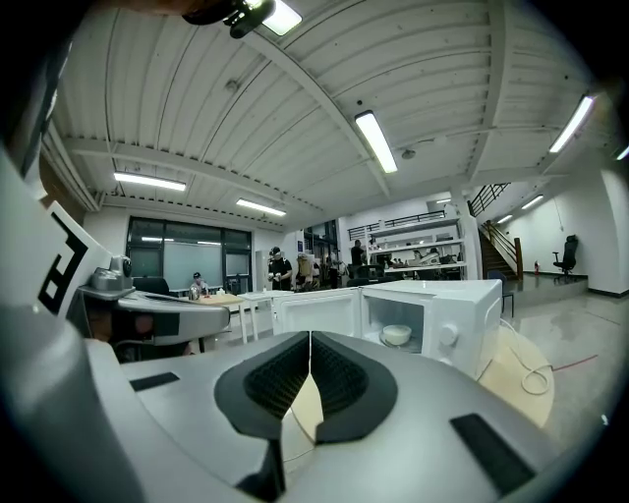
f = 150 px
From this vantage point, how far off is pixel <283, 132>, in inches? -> 63.1 in
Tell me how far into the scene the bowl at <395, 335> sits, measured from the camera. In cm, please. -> 44.3 cm
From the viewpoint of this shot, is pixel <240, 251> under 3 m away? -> no
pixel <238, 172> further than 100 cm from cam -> yes
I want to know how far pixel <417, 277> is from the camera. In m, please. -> 2.953 m
